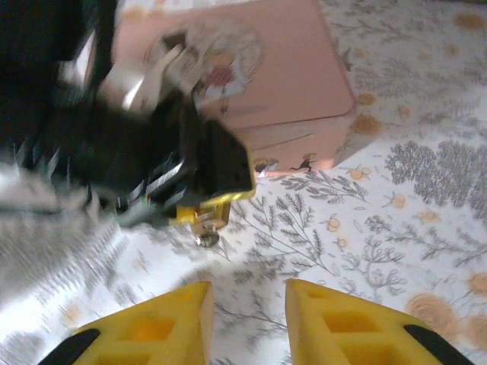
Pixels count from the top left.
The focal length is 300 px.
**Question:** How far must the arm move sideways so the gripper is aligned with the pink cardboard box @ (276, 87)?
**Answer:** Right 1in.

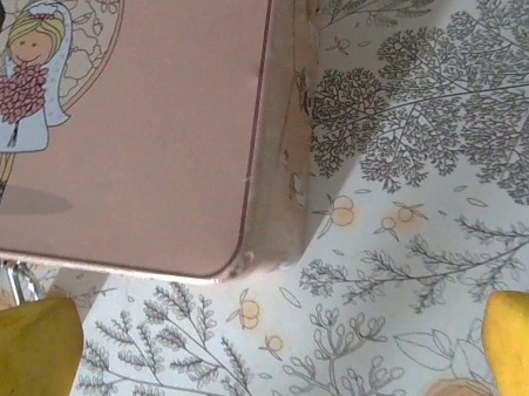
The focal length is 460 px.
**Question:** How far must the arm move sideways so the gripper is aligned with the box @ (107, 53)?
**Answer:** Left 3in.

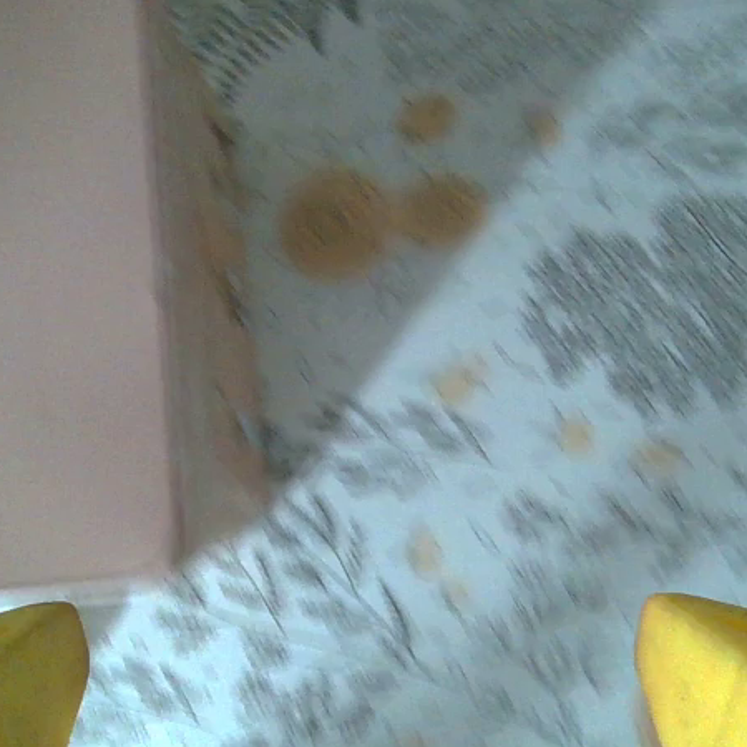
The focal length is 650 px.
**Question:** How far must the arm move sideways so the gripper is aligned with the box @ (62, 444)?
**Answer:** Left 3in.

